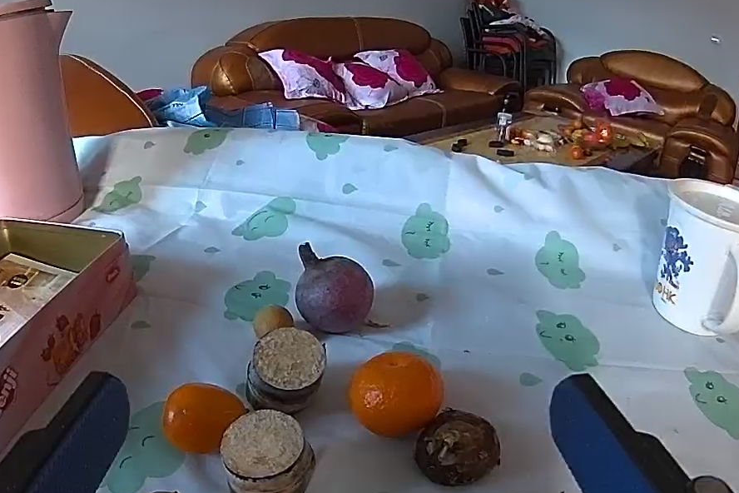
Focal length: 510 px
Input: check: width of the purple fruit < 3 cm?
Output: No.
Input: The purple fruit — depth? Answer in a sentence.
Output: The purple fruit is at a depth of 30.9 cm.
